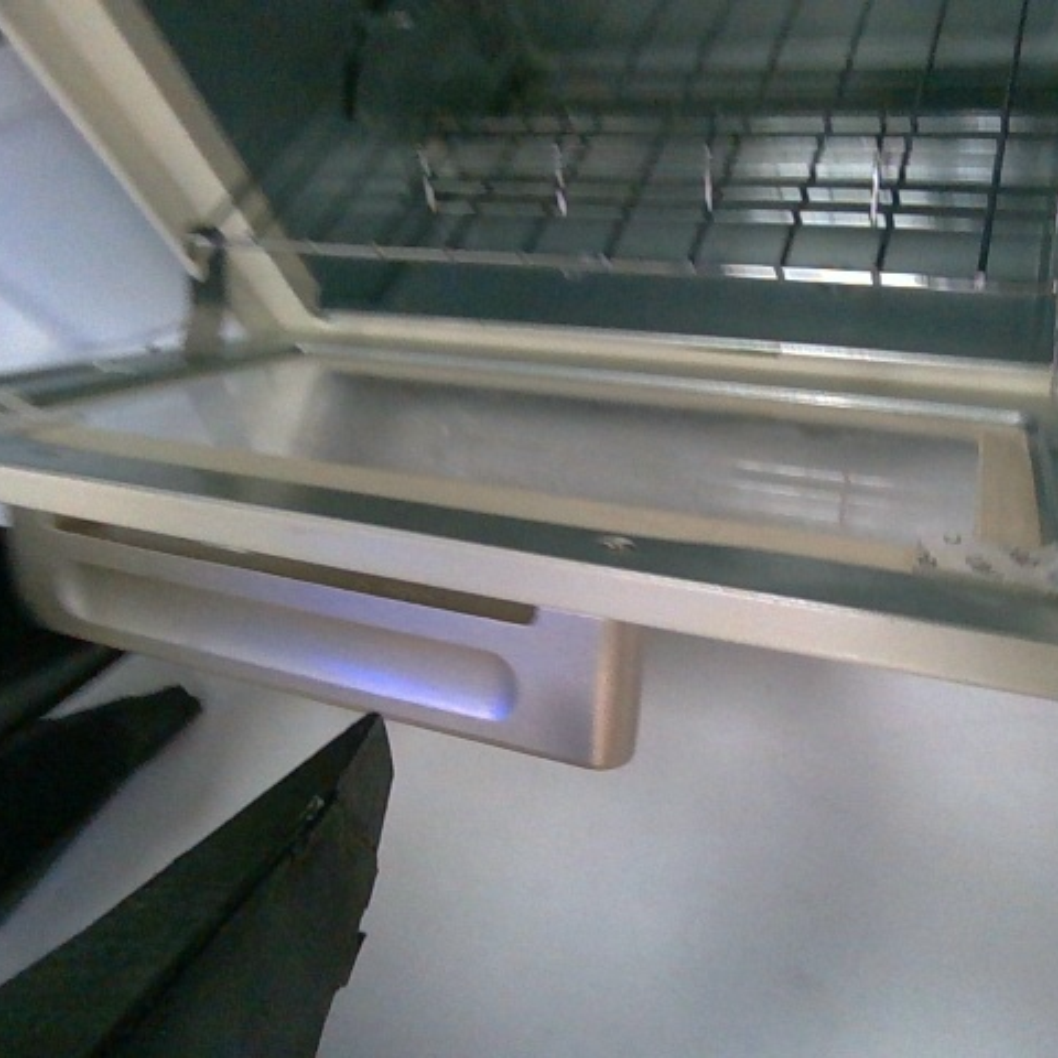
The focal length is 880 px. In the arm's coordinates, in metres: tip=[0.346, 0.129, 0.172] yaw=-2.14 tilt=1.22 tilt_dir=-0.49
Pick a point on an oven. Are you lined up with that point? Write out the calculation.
Oven: at (865, 369)
Going straight down, the gripper lands at: (801, 999)
Error right in the image: about 0.034 m
Error up in the image: about 0.144 m
Image right, in the arm's axes = (cos(yaw), sin(yaw)) = (cos(-2.14), sin(-2.14)) = (-0.539, -0.842)
Image up, in the arm's axes = (-sin(yaw), cos(yaw)) = (0.842, -0.539)
Move = error right * image right + error up * image up = 0.034 * (-0.539, -0.842) + 0.144 * (0.842, -0.539) = (0.103, -0.106) m
Goal = tip + move = (0.346, 0.129) + (0.103, -0.106) = (0.449, 0.023) m
Length of the move = sqrt(0.103^2 + (-0.106)^2) = 0.148 m
Lined up (within 0.02 m)? 0.148 >= 0.02, so no
